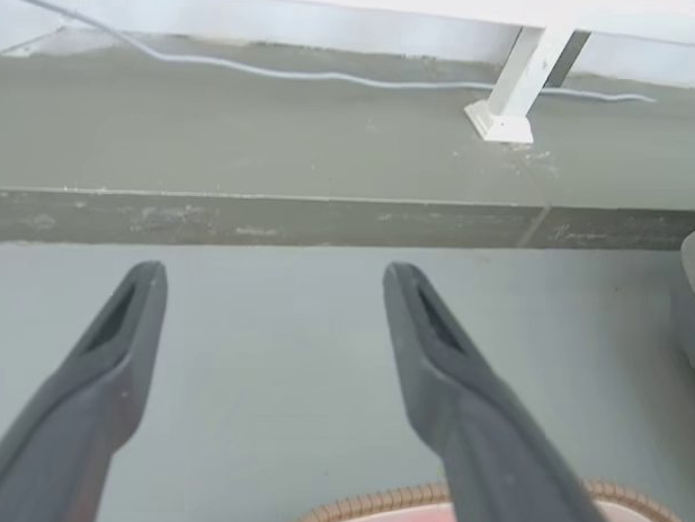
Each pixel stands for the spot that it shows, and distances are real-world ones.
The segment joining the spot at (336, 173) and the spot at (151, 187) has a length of 204 mm.
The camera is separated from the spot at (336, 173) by 618 mm.
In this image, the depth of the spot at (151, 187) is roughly 528 mm.
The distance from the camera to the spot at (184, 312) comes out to 527 mm.
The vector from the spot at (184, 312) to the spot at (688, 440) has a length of 511 mm.
